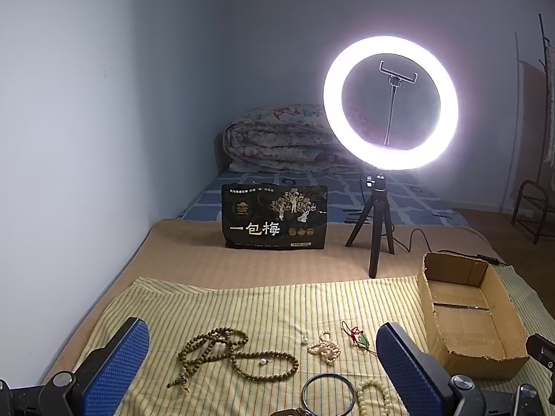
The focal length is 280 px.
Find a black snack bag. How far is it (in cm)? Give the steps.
Location: (270, 216)
Opposite edges: (221, 216), (326, 216)
Size in pixels = 326 − 221 = 105 px
Real size ≈ 23.5 cm
Distance from the camera = focal length × real size / size in pixels = 280 × 23.5 / 105 = 62.7 cm
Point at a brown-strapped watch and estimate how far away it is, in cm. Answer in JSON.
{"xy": [299, 414], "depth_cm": 27.3}
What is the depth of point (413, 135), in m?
0.429
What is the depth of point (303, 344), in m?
0.390
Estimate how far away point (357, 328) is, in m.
0.408
